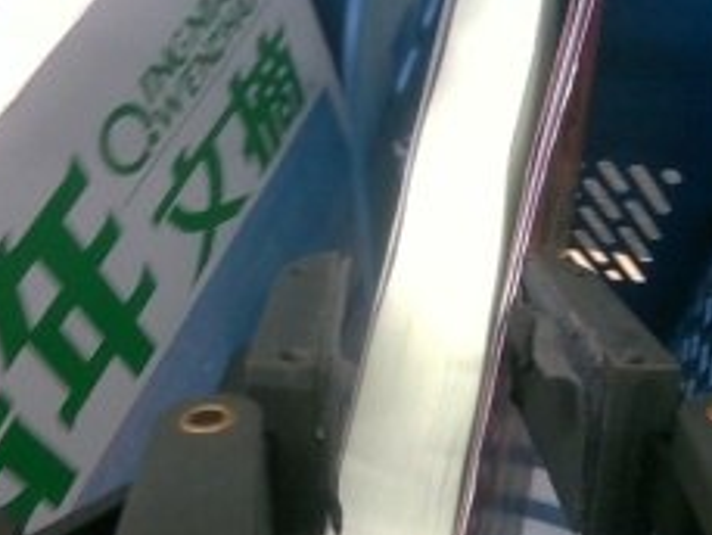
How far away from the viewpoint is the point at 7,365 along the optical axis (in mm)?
131

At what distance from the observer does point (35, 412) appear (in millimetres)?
140

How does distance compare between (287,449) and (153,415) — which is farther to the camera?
(153,415)

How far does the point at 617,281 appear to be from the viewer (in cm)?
30.5

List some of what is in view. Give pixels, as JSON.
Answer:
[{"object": "thin book", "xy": [458, 200]}]

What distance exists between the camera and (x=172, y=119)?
154 mm

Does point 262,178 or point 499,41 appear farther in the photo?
point 262,178

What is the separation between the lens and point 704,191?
0.23 meters

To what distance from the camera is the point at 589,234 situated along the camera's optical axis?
0.28m

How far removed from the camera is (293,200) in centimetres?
20.9

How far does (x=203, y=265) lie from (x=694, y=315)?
7.13 inches

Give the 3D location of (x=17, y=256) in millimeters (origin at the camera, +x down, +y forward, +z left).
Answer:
(-2, 127, 63)

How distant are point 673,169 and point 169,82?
0.17m

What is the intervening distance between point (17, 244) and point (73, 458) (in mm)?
54

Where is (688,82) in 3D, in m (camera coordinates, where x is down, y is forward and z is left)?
(-0.054, 0.192, -0.096)

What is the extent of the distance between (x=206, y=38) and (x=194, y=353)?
0.08m

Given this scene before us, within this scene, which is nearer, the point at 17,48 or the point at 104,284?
the point at 17,48

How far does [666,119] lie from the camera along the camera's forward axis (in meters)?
0.21
